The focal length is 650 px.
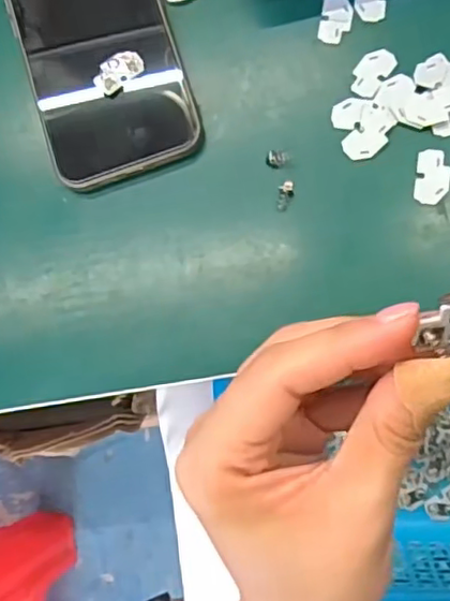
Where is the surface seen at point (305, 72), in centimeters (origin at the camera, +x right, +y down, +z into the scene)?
(4.2, -11.7, 33.1)

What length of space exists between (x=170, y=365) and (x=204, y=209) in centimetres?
7.9

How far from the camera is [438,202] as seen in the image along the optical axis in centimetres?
31.2

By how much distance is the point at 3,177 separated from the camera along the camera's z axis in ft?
1.137

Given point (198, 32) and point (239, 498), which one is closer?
point (239, 498)

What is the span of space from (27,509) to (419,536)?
0.796 m

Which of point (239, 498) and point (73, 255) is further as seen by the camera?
point (73, 255)

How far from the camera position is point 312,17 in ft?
1.099

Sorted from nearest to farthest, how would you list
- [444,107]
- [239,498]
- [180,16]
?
[239,498] → [444,107] → [180,16]

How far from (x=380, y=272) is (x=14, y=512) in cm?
90.5

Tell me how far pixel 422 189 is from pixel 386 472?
0.170m

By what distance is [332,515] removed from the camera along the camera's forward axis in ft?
0.623

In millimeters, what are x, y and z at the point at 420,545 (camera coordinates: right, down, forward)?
(120, 150, 408)

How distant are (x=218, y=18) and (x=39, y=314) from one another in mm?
182

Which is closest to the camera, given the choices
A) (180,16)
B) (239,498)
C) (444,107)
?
(239,498)

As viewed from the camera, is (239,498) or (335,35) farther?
(335,35)

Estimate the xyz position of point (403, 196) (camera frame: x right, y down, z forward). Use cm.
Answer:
(8.7, -5.0, 31.5)

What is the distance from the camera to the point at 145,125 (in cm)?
33.3

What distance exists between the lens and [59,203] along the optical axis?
0.341m

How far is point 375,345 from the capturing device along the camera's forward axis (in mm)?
180

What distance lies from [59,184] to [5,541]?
2.523ft

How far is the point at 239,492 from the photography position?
0.635ft

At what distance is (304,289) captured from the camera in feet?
1.048
